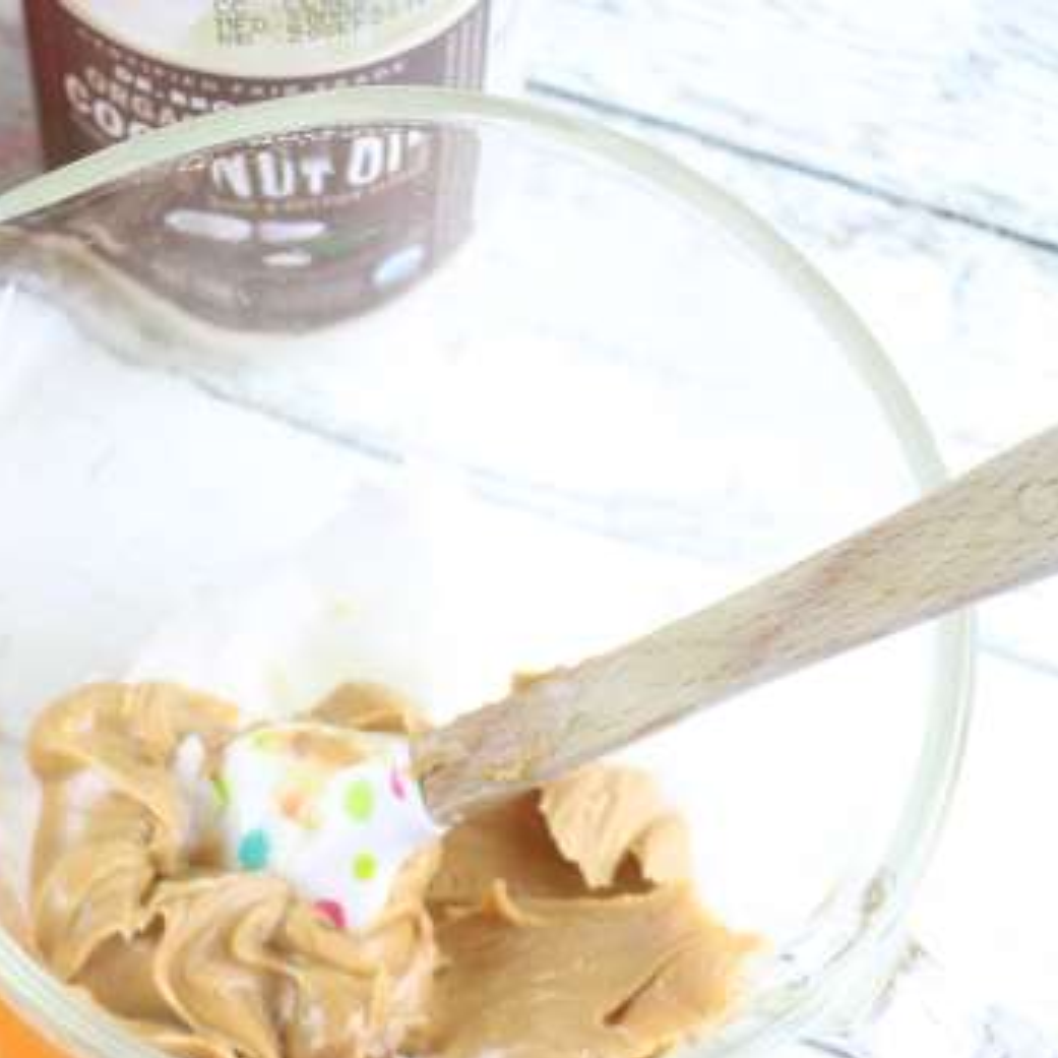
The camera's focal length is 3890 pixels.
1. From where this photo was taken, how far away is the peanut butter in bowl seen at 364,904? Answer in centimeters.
59.3
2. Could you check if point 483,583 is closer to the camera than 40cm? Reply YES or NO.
NO
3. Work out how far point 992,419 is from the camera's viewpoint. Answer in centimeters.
68.4
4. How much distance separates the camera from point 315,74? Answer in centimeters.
61.4
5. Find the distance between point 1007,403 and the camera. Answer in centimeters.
68.5
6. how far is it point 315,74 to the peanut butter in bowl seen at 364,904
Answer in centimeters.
13.1
